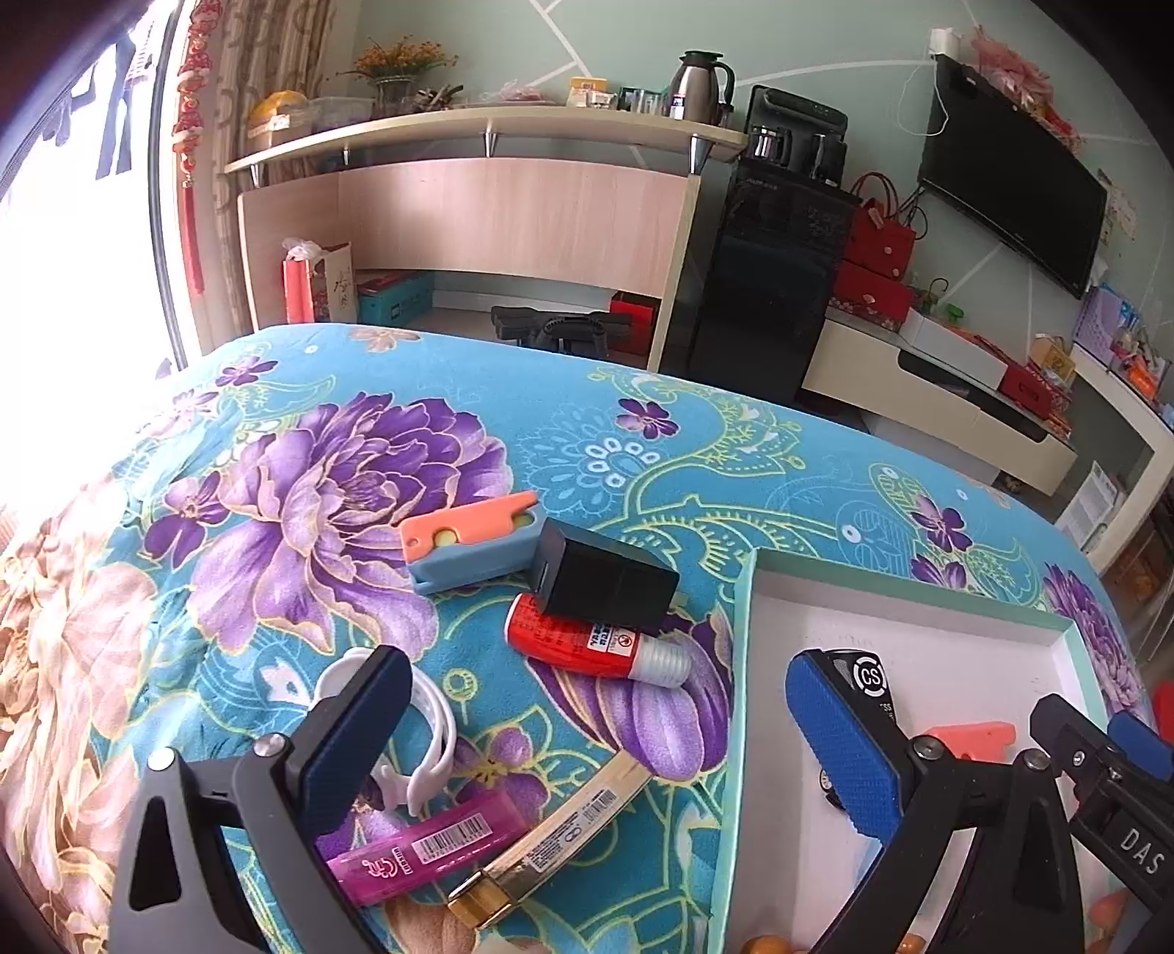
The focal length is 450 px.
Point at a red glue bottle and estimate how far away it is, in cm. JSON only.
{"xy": [588, 643], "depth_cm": 17.0}
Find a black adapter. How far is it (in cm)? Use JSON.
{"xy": [606, 580], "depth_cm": 16.7}
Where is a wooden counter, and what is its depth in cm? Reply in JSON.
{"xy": [514, 213], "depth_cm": 113.2}
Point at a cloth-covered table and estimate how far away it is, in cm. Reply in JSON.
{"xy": [294, 478], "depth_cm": 22.8}
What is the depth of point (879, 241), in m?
0.987
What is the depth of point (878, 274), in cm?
105.2
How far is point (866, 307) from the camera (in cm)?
111.4
